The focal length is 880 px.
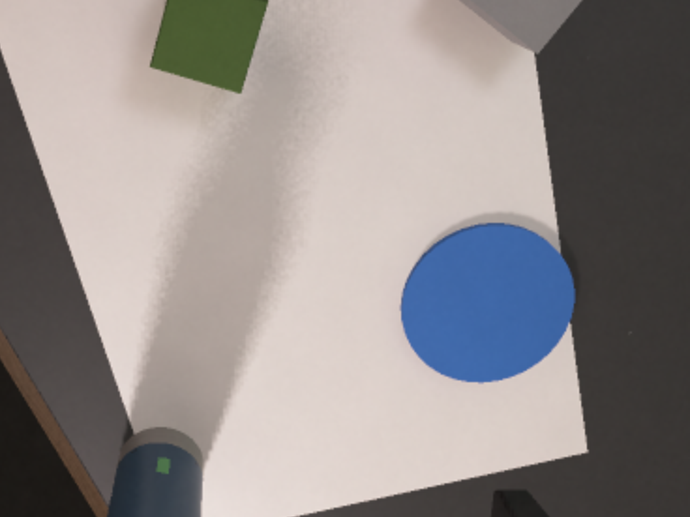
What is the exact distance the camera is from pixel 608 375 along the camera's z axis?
0.494 metres

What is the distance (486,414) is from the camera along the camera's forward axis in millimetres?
494

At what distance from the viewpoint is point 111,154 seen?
1.361 ft

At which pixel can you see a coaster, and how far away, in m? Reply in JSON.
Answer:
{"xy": [486, 302], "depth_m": 0.464}

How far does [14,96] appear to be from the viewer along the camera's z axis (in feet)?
1.309

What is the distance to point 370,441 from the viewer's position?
0.492 m

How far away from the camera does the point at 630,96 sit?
1.435ft

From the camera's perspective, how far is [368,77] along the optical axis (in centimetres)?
41.7

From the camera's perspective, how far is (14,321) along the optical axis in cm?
44.1

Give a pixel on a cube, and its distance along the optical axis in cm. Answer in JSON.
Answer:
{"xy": [209, 30], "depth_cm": 36.1}
